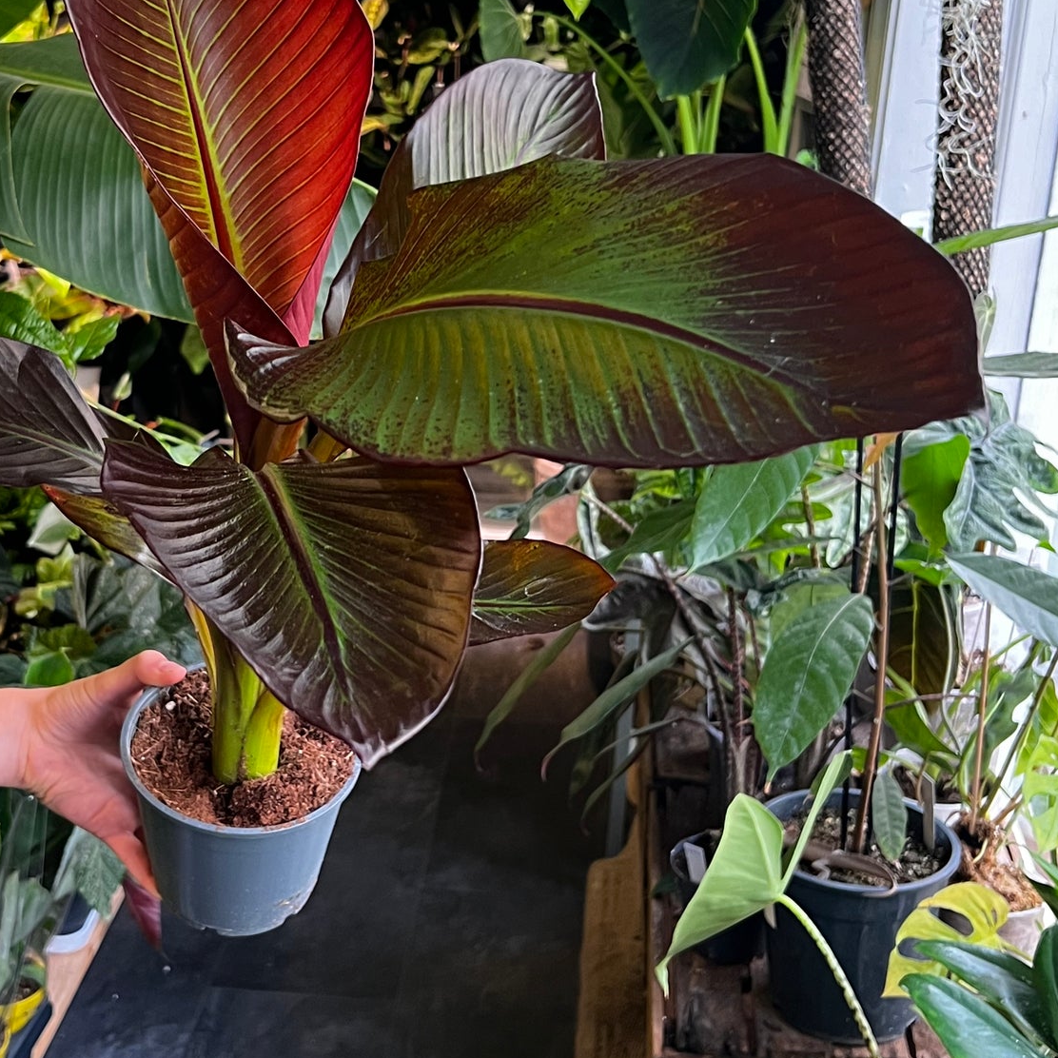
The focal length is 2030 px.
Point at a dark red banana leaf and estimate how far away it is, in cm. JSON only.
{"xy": [631, 321], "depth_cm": 90.1}
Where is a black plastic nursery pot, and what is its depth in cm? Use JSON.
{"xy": [849, 939], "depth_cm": 202.3}
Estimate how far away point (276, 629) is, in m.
0.956
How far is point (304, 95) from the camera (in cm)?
106.0
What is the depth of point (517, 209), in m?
0.938
